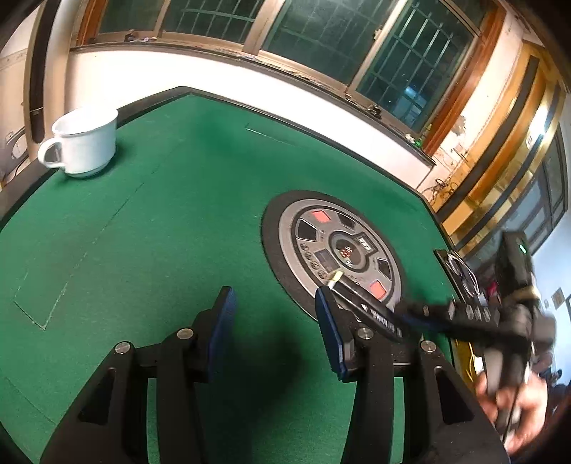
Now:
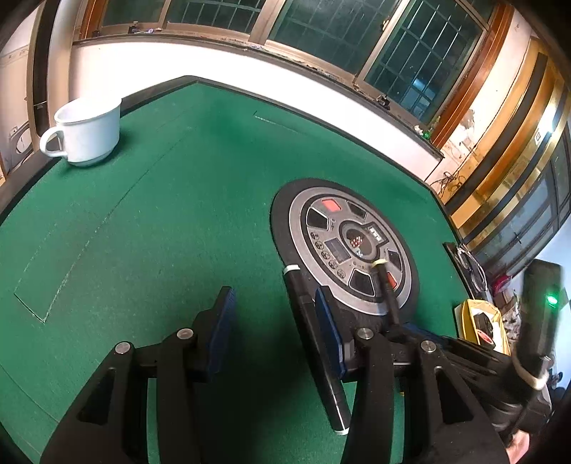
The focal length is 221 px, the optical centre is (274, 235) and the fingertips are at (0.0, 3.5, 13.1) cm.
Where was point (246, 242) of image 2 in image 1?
[236, 252]
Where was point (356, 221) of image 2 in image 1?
[346, 232]
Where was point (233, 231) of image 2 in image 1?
[224, 241]
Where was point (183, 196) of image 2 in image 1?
[176, 207]
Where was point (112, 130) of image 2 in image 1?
[109, 143]
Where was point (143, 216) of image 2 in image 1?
[138, 226]
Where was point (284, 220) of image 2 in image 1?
[275, 232]
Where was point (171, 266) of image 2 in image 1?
[163, 274]
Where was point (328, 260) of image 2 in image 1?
[317, 270]
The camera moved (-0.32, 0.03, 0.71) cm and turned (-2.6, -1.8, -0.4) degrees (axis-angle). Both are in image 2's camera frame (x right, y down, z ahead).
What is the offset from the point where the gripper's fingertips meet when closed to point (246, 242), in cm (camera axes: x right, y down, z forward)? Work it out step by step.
Match in image 1: (236, 252)
Lens distortion: small
Corrected for the turn = (236, 252) rotated by (2.6, 1.8, 0.4) degrees = (243, 242)
Parallax in x = 243 − 246 = -3 px, too small to triangulate
Depth by eye ≈ 19.2 cm
Right of the camera = (x − centre x) × depth ÷ focal length = (246 − 274) × 19.2 ÷ 221 = -2.4 cm
Down from the camera = (y − centre y) × depth ÷ focal length = (242 − 235) × 19.2 ÷ 221 = 0.6 cm
From the fingertips = (right, down, depth) − fingertips = (-2.4, 0.6, 19.2) − (0.0, 3.5, 13.1) = (-2.4, -2.9, 6.1) cm
Is that point where the fingertips would close? no
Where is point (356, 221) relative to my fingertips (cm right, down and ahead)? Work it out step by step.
Match in image 1: (346, 232)
Lens distortion: small
Corrected for the turn = (346, 232) rotated by (2.6, 1.8, 0.4) degrees = (354, 222)
Parallax in x = 354 − 356 = -2 px, too small to triangulate
Depth by eye ≈ 27.8 cm
Right of the camera ≈ 10.9 cm
Down from the camera ≈ -1.8 cm
From the fingertips = (right, down, depth) − fingertips = (10.9, -1.8, 27.8) − (0.0, 3.5, 13.1) = (10.9, -5.3, 14.7) cm
Is that point where the fingertips would close? no
